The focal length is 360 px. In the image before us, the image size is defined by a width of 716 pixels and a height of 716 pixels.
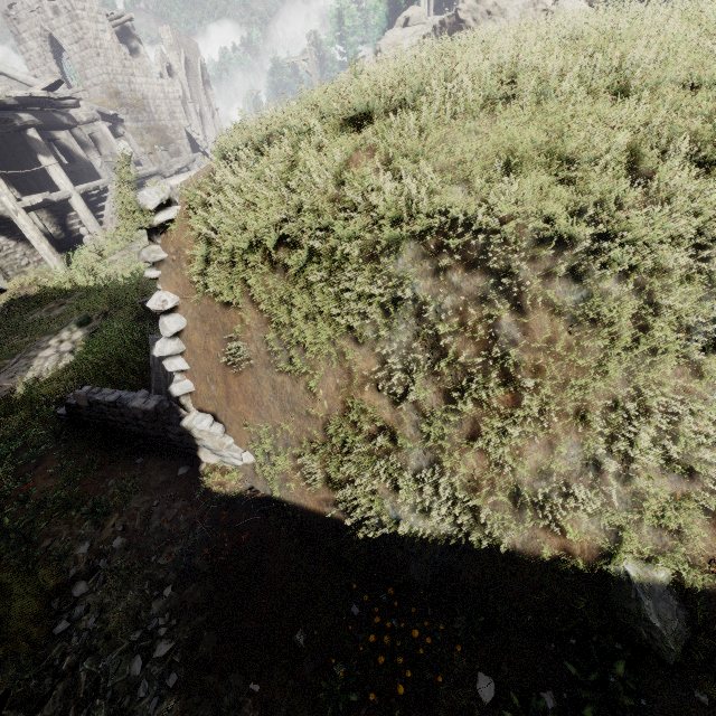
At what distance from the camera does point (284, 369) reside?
3266 mm

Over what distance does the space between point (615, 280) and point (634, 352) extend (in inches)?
19.2

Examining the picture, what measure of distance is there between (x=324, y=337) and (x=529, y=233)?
5.63 feet

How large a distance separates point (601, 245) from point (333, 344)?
6.73 ft

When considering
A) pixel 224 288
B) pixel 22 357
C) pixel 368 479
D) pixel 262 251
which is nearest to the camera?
pixel 368 479

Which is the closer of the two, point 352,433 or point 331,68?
point 352,433

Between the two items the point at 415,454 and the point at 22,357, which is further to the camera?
the point at 22,357

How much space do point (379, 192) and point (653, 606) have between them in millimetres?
3173

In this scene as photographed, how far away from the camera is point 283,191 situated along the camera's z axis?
10.1 ft

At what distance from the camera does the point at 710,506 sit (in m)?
2.20

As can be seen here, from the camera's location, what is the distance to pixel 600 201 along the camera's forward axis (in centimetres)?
232

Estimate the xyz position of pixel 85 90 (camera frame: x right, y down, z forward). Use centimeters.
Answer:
(-1723, -1695, 2264)

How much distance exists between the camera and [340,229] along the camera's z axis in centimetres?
269

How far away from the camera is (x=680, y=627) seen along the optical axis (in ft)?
7.09

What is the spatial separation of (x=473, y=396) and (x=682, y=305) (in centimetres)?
135

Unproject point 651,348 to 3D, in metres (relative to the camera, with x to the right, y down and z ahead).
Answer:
(1.85, -0.06, 2.25)

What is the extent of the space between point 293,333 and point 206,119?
39502mm

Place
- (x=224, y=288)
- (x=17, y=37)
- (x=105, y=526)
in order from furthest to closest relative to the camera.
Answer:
(x=17, y=37)
(x=105, y=526)
(x=224, y=288)

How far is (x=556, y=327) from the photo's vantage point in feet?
8.07

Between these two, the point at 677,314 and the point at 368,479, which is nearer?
the point at 677,314

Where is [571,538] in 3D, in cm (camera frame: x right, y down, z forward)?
(140, 118, 235)

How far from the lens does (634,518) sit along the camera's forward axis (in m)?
2.28

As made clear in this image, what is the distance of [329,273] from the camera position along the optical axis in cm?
299
